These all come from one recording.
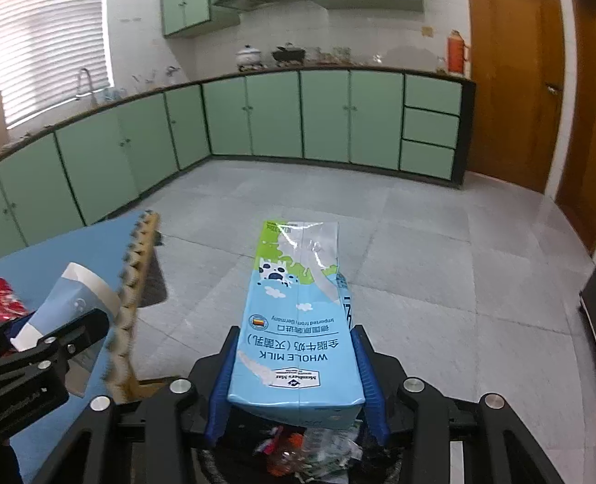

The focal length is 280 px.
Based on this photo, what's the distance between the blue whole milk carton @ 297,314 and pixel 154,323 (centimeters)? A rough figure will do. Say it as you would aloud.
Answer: Ninety-six centimetres
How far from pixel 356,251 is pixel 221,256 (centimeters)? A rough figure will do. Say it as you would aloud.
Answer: Fifty-nine centimetres
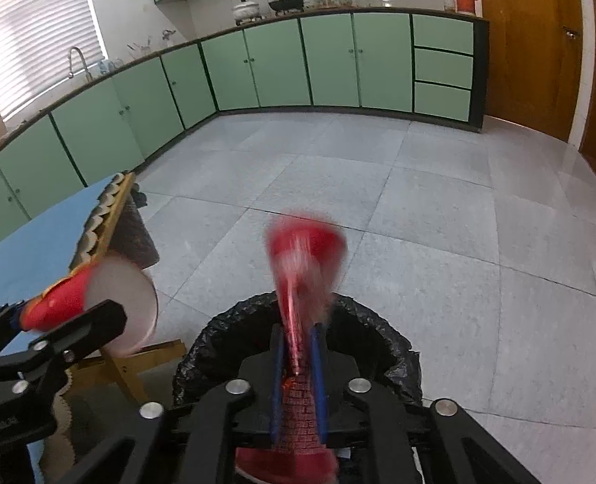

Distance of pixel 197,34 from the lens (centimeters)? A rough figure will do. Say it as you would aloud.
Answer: Two hundred twenty-four centimetres
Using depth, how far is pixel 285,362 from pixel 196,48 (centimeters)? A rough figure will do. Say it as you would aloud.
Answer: Two hundred fifty-five centimetres
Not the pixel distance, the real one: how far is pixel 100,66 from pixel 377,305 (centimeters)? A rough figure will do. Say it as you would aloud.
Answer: Two hundred fifty-six centimetres
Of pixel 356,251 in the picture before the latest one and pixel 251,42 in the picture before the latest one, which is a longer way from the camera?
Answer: Pixel 251,42 in the picture before the latest one
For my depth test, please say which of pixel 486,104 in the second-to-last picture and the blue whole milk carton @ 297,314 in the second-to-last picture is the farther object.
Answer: Pixel 486,104 in the second-to-last picture
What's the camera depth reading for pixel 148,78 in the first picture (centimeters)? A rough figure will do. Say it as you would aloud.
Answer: Two hundred two centimetres
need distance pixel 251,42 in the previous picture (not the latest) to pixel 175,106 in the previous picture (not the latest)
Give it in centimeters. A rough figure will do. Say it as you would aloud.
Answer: One hundred three centimetres
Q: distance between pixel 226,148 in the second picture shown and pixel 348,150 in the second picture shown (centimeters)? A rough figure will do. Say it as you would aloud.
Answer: Seventy-seven centimetres
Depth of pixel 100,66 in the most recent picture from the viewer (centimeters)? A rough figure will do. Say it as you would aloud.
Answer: One hundred fifty-three centimetres
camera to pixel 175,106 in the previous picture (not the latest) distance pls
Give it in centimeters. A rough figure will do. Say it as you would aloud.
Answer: One hundred ninety-one centimetres
